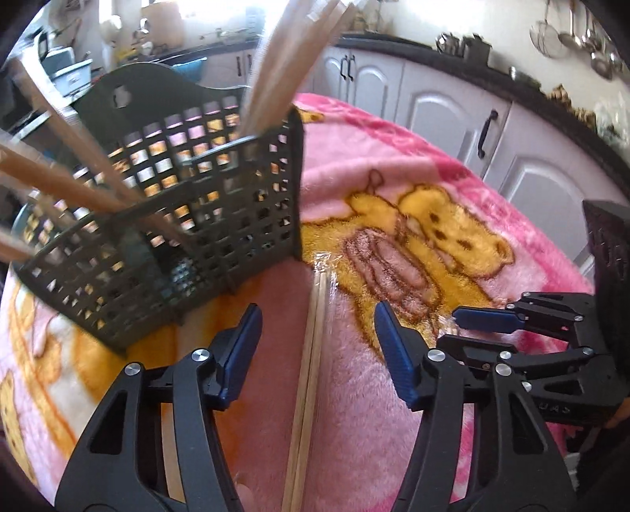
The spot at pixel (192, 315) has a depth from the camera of 6.2 in.
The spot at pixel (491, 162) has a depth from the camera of 16.7 in.
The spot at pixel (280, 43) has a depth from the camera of 3.3 in.
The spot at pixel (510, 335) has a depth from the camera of 5.7 in.
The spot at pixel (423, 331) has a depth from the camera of 6.1 in.
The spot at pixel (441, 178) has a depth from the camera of 11.1 in.
